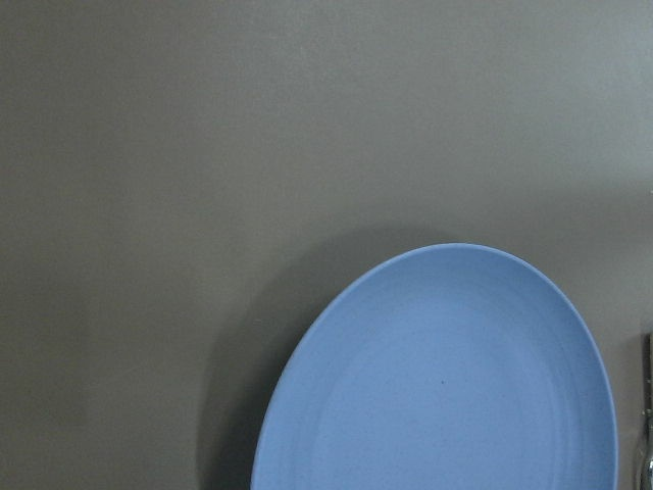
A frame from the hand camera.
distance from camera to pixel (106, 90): 204 mm
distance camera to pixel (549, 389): 291 mm
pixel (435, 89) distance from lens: 284 mm
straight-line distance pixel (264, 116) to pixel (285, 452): 158 mm
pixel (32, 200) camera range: 188 mm
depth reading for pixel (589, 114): 346 mm
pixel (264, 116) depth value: 235 mm
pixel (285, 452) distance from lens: 209 mm
